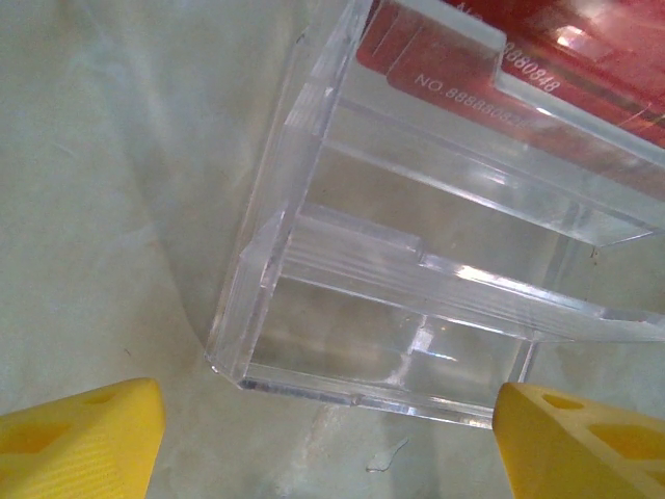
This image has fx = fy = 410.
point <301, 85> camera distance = 10.9 centimetres
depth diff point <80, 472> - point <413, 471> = -7.3 centimetres
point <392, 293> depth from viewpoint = 12.5 centimetres
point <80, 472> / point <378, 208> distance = 9.2 centimetres
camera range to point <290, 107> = 10.9 centimetres
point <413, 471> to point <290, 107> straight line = 12.3 centimetres
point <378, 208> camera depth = 12.0 centimetres
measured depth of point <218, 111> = 10.7 centimetres
